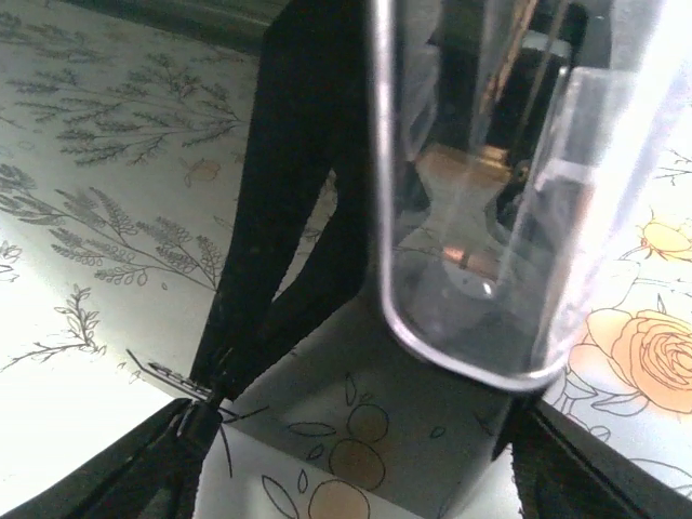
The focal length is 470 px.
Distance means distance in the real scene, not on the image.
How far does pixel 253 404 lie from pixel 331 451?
20 mm

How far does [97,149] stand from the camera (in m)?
0.143

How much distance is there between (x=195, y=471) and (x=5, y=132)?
0.133 metres

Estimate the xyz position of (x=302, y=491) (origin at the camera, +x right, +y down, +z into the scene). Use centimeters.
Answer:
(-0.9, 4.9, 9.7)

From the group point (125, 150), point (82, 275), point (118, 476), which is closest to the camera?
point (118, 476)

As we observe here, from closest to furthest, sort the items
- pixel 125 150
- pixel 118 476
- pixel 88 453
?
pixel 118 476
pixel 88 453
pixel 125 150

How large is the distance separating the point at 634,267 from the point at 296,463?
0.340 feet

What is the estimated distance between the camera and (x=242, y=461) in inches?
3.94

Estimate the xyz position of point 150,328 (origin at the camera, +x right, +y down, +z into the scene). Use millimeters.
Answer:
(-48, 17, 115)

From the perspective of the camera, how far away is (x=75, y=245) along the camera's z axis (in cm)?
12.7

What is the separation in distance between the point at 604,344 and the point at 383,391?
0.059 meters

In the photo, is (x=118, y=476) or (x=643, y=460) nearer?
(x=118, y=476)

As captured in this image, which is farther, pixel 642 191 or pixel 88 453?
pixel 642 191

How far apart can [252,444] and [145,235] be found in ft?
0.210

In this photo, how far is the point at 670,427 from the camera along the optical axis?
10.5 centimetres

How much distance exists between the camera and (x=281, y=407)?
103mm

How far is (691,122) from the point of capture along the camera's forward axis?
0.515 feet

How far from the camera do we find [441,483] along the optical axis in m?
0.097

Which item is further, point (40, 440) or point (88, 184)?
point (88, 184)

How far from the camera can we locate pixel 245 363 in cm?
10.5

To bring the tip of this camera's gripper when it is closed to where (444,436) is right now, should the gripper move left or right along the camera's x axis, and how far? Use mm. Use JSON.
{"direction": "right", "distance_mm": 19}

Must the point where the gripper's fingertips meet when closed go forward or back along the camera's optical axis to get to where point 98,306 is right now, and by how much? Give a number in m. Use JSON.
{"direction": "forward", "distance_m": 0.024}

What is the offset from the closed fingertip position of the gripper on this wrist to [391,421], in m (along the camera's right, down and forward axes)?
(0.007, 0.001, 0.007)

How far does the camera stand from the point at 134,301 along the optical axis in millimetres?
119

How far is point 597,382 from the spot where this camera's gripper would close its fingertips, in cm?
6.0

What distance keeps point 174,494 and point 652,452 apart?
0.101 metres

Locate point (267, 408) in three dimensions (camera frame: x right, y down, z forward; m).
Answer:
(-0.017, 0.033, 0.103)
